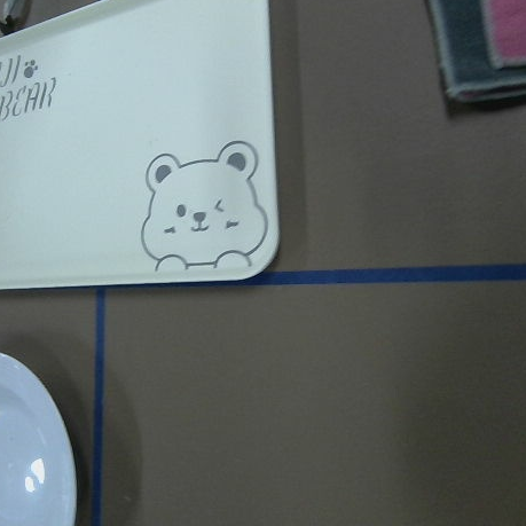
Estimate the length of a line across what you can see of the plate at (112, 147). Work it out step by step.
Real size ≈ 26.7 cm
Opposite edges: (103, 1), (113, 283)
Apparent size = √((113 - 103)² + (283 - 1)²) = 282 px
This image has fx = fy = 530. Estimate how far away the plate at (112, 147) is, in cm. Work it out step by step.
Depth = focal length × real size / apparent size = 530 × 26.7 / 282 = 50.2 cm
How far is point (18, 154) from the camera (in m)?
0.54
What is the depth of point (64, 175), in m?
0.50
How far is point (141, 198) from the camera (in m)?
0.46
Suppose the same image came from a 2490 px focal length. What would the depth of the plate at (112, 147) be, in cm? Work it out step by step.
Depth = focal length × real size / apparent size = 2490 × 26.7 / 282 = 235.8 cm
